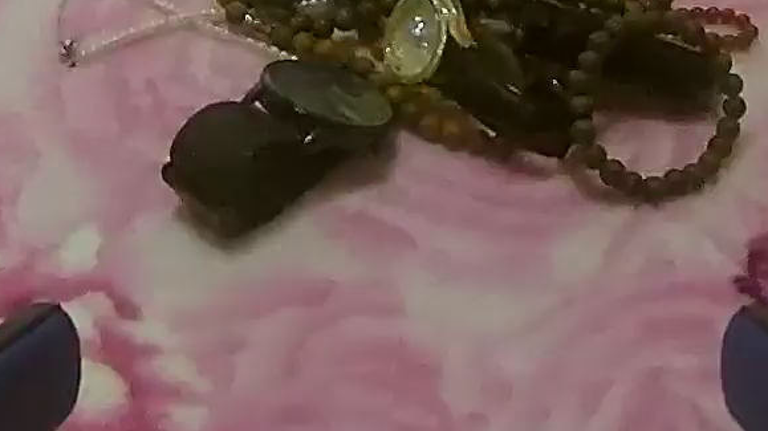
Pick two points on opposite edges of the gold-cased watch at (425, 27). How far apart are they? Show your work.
Actual span: about 3.3 cm
Endpoints: (382, 66), (457, 0)
Span in pixels = sqrt((457 - 382)^2 + (66 - 0)^2) = 100 px
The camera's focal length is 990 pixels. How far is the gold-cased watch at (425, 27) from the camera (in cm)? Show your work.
Distance = focal length * actual span / span in pixels = 990 * 3.3 / 100 = 32.7 cm
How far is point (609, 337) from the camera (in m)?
0.251
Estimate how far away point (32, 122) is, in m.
0.292
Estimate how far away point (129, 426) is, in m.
0.219
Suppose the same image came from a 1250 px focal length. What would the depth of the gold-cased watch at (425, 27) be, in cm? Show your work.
Distance = focal length * actual span / span in pixels = 1250 * 3.3 / 100 = 41.2 cm
